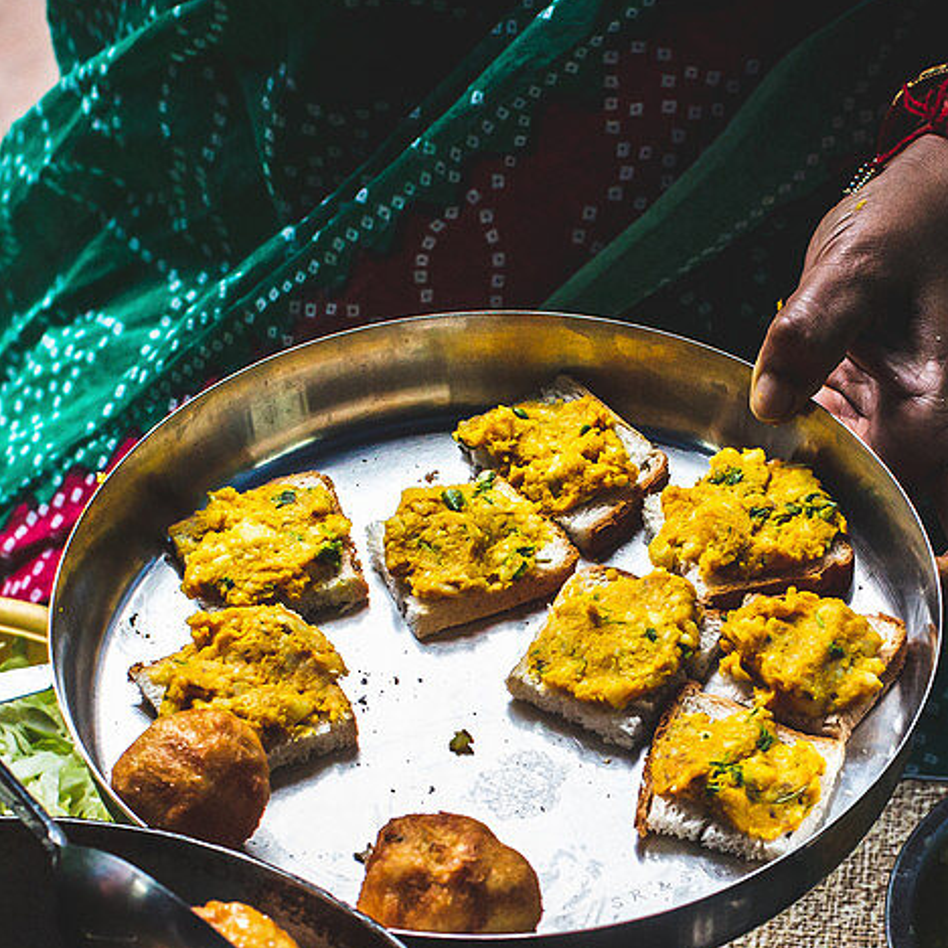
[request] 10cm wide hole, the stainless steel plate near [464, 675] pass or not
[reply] no
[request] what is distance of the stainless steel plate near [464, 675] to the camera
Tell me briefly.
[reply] It's 87.7cm away.
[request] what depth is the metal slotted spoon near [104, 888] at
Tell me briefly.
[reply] Estimated at 67.1cm.
